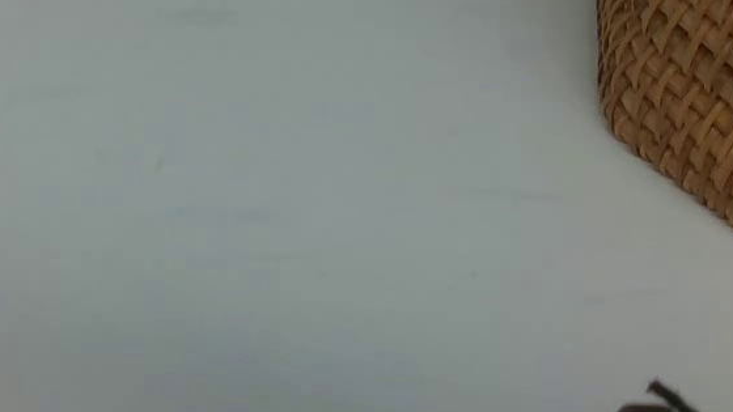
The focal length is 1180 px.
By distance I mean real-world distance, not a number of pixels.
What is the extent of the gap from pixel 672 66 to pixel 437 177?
0.196 feet

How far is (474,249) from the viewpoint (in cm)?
26.9

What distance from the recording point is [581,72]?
0.318 metres

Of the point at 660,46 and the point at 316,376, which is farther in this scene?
the point at 660,46

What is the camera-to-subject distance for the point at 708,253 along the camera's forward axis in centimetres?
27.6

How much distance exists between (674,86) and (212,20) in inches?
4.80

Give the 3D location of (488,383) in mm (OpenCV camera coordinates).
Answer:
(25, 37, 244)

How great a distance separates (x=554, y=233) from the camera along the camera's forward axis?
275 millimetres

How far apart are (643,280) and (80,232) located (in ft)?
0.414

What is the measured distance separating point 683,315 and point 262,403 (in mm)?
96

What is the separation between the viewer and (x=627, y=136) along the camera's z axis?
29.4 cm

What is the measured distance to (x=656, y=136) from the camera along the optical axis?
28.5 cm

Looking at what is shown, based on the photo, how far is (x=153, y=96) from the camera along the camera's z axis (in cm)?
29.3

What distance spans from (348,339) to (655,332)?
0.220 ft

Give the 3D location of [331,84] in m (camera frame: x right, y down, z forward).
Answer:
(-0.009, -0.031, 0.303)

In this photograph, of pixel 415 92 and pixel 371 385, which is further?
pixel 415 92

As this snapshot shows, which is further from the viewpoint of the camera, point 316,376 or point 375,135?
point 375,135

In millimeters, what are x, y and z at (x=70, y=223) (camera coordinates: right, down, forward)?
(-66, 4, 261)

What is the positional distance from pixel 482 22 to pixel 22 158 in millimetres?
131

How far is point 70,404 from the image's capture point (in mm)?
230

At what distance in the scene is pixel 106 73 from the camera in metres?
0.297
